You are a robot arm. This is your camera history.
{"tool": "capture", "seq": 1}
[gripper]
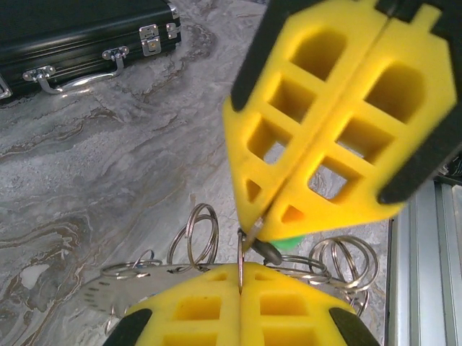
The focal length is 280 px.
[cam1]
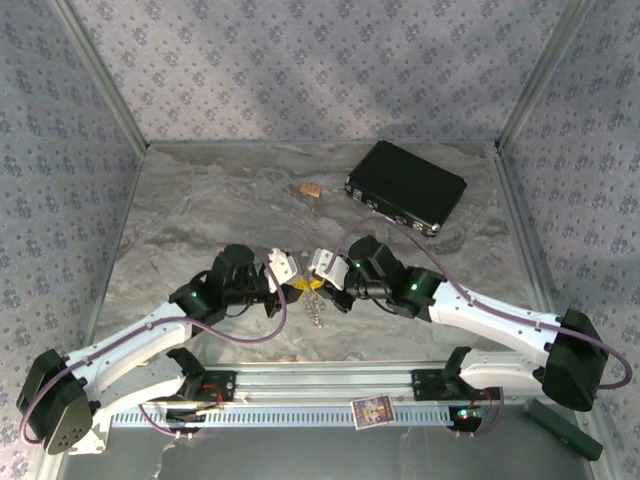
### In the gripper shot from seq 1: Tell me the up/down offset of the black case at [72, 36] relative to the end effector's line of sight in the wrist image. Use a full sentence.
Relative to where the jaws point in the wrist view, the black case at [72, 36] is 0.076 m up.

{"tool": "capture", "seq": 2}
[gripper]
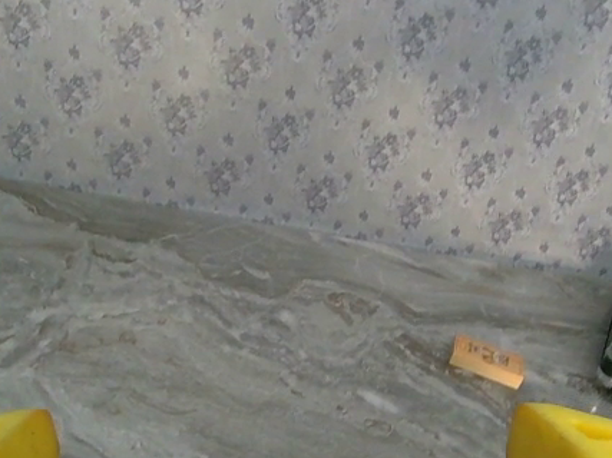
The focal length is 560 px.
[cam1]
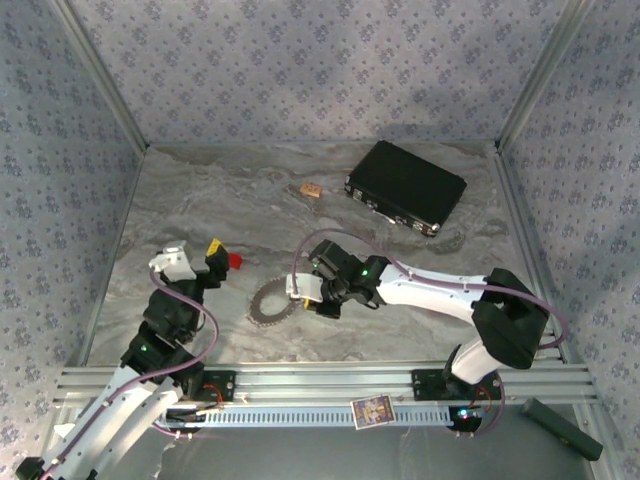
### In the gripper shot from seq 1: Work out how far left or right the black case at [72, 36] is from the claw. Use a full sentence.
The arm's lateral step to align the jaws with the black case at [72, 36] is 0.200 m to the left.

